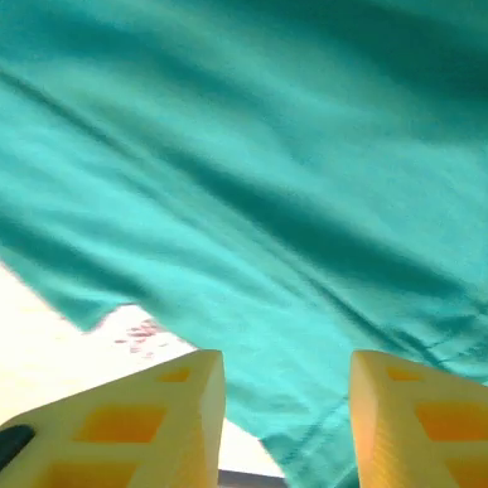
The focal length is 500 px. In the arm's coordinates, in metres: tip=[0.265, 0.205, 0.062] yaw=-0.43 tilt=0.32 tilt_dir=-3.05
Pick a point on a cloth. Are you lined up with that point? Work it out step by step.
Cloth: pixel (315, 72)
Going straight down, the gripper lands at: (340, 204)
Gap right in the picture ≈ -0.009 m
Gap up in the picture ≈ 0.038 m
Picture right, in the arm's axes = (cos(yaw), sin(yaw)) = (cos(-0.43), sin(-0.43)) = (0.909, -0.417)
Picture up, in the arm's axes = (-sin(yaw), cos(yaw)) = (0.417, 0.909)
Move = gap right × picture right + gap up × picture up = -0.009 × (0.909, -0.417) + 0.038 × (0.417, 0.909) = (0.008, 0.038) m
Goal = tip + move = (0.265, 0.205) + (0.008, 0.038) = (0.273, 0.243) m
Length of the move = √(0.008² + 0.038²) = 0.039 m
Lined up (within 0.02 m)? 0.039 ≥ 0.02, so no
